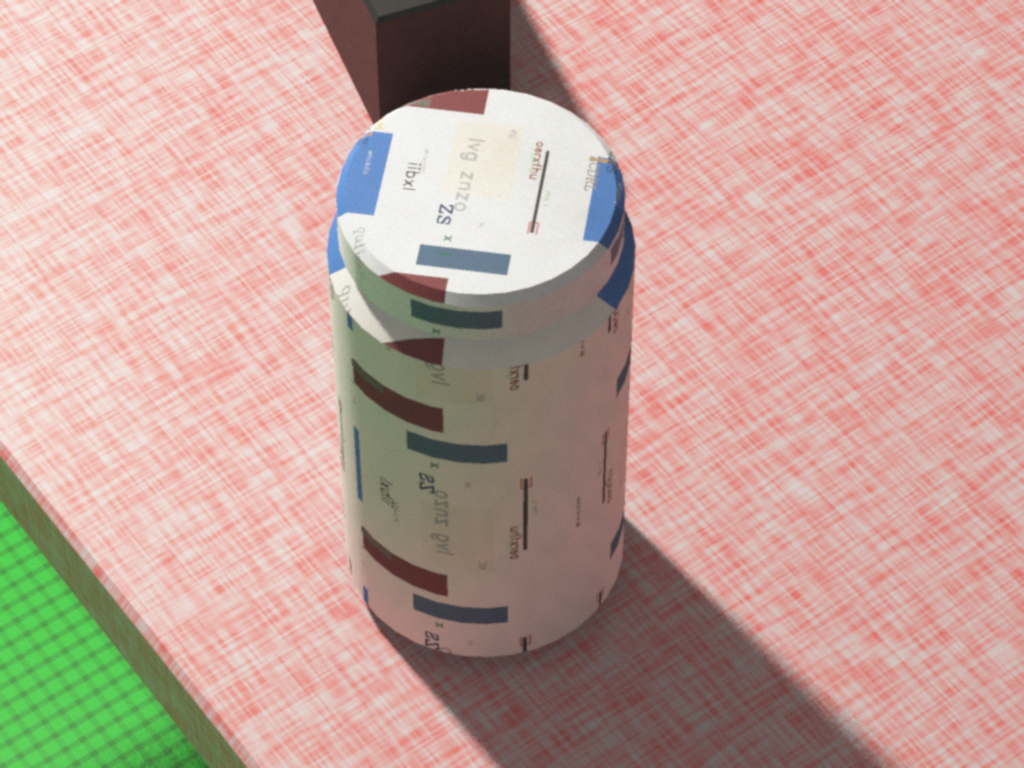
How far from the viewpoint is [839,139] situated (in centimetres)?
95.4

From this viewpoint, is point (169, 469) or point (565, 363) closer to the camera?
point (565, 363)

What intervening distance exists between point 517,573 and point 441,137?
111mm

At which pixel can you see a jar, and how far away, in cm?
[482, 369], 75.4 cm

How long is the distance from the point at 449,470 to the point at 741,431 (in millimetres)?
130

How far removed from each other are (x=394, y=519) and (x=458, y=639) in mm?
44

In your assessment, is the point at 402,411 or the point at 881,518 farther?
the point at 881,518

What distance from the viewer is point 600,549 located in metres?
0.83

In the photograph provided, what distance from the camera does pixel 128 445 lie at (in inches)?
35.00

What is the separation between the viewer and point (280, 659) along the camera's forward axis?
2.784ft

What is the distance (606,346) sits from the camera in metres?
0.77

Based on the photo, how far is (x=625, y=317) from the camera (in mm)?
775

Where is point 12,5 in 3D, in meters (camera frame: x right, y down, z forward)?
(-0.141, -0.107, 0.985)

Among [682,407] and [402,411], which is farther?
[682,407]

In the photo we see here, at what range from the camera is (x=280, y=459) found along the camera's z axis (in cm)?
88.6

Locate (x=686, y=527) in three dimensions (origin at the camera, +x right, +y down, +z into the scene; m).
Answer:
(0.044, 0.036, 0.873)

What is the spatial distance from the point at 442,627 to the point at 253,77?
204 mm

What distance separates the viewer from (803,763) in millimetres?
830
